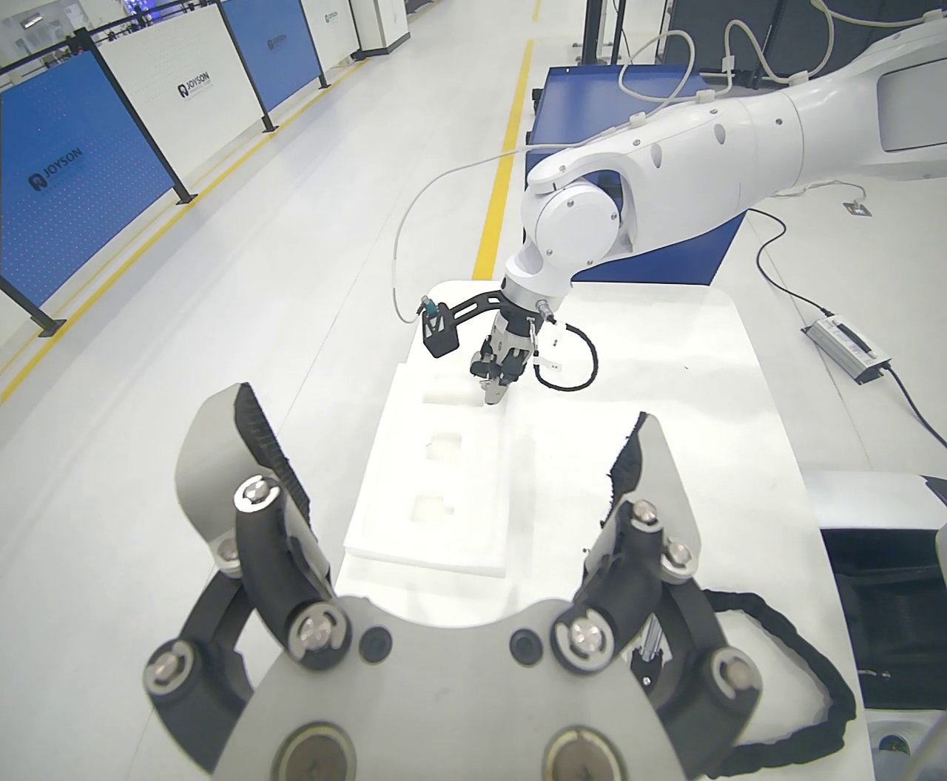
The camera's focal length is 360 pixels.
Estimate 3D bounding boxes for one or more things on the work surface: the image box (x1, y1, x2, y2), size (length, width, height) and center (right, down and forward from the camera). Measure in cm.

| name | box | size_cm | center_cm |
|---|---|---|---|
| white foam tray | [344, 364, 510, 577] | [29.6, 19.4, 4.3] | [-4.6, 9.8, 50.7] |

